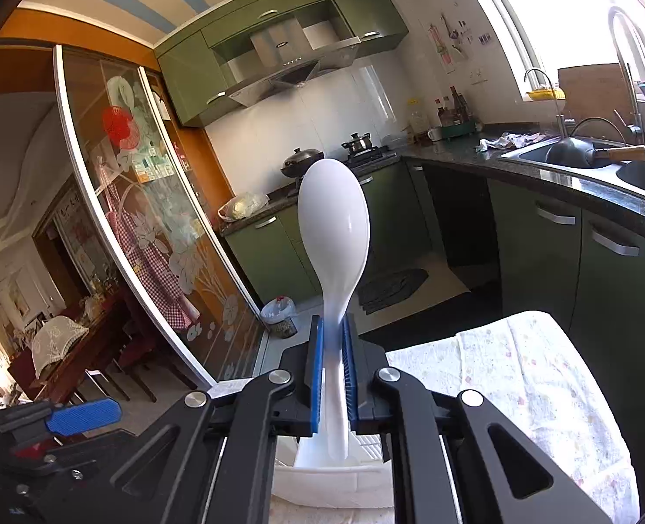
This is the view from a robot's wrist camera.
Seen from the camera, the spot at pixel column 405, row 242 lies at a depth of one hundred seventy-six centimetres.
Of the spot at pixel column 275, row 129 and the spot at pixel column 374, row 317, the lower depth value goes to the spot at pixel column 374, row 317.
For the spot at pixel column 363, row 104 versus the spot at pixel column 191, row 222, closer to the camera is the spot at pixel column 191, row 222.
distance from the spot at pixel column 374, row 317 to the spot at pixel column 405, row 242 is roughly fifty-six centimetres
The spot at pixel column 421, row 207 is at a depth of one hundred sixty-five centimetres.
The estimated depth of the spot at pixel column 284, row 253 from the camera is one hundred seventy-seven centimetres.
